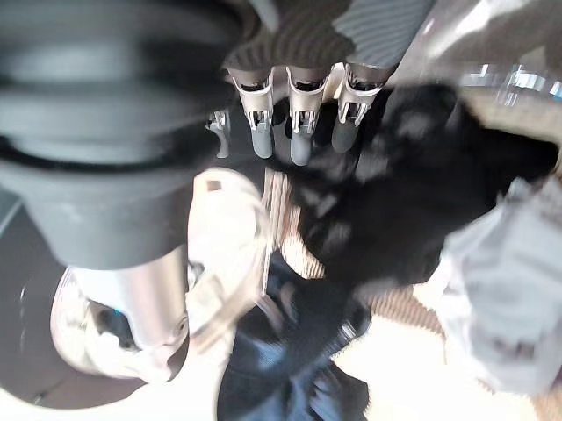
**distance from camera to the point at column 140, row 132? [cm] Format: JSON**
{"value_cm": 4.8}

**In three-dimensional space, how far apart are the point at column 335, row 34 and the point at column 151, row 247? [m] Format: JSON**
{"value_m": 0.066}

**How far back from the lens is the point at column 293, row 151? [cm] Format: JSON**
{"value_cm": 17.7}

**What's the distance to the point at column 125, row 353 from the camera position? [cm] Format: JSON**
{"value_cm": 8.9}

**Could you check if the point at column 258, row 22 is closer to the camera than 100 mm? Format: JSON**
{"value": true}

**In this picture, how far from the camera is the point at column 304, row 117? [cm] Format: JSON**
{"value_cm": 14.2}

